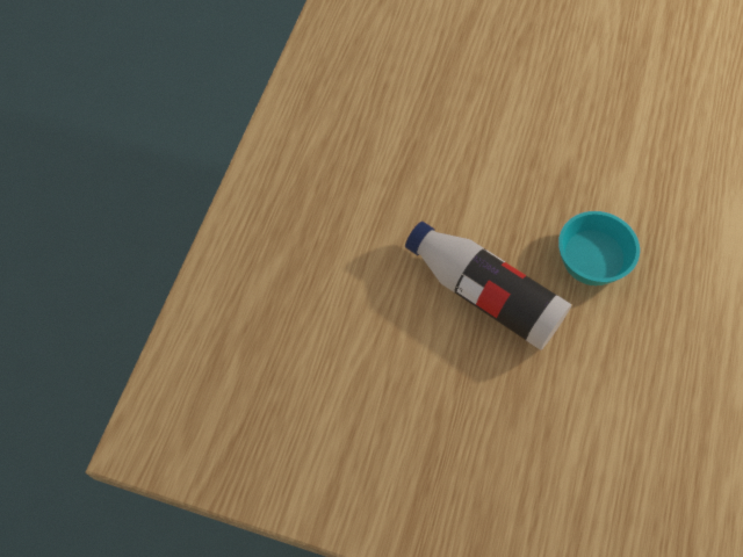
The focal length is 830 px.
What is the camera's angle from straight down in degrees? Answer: 26 degrees
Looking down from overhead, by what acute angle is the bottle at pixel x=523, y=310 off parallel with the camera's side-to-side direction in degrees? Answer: 38 degrees
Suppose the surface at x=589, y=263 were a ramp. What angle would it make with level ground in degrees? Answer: 0 degrees
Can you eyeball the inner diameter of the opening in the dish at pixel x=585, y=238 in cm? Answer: 7 cm
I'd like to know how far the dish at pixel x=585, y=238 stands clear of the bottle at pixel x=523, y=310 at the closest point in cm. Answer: 3 cm
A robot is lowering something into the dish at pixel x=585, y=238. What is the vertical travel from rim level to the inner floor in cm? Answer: 2 cm
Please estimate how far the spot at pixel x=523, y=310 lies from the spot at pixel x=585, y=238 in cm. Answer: 12 cm
